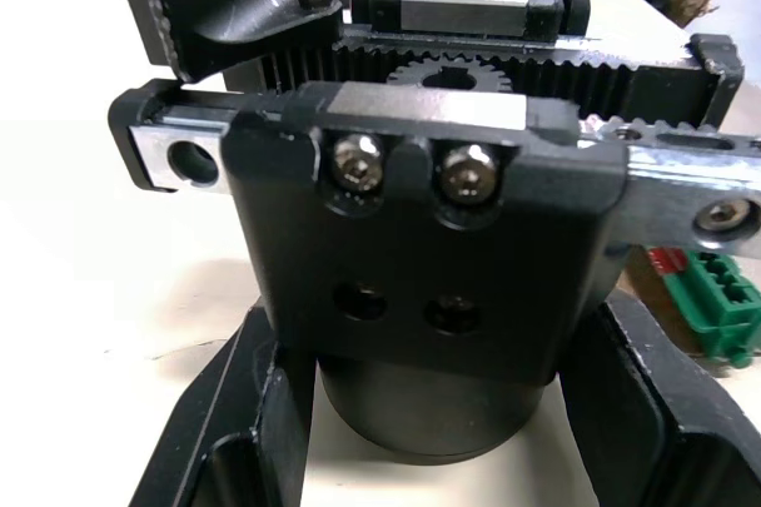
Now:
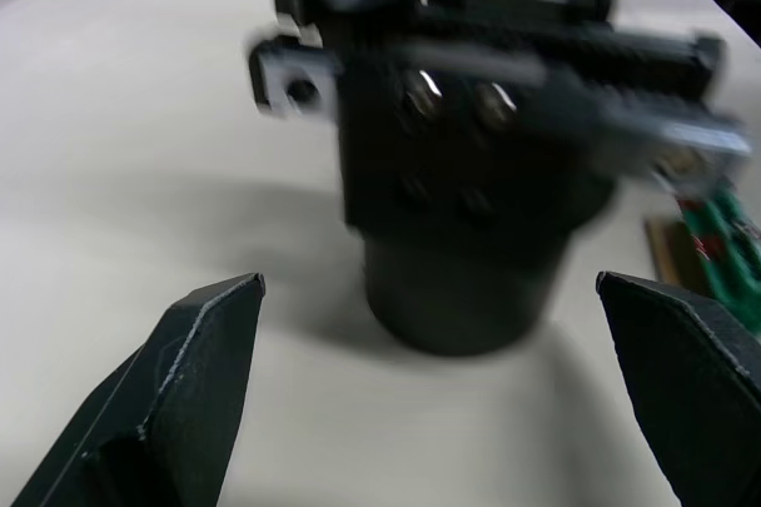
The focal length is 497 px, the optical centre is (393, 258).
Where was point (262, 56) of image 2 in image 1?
moved
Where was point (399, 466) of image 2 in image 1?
out of view
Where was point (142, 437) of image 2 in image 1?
on the gripper
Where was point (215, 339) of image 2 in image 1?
on the gripper
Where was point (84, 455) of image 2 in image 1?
on the gripper
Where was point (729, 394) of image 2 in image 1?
on the gripper
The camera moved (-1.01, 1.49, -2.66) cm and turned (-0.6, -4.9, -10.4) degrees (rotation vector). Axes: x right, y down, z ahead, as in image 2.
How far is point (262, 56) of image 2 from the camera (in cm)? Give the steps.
In image 1: it moved, so can't triangulate
Depth by eye: about 8.8 cm
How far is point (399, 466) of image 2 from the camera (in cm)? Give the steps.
In image 1: out of view, so can't triangulate
Depth by eye: about 9.2 cm
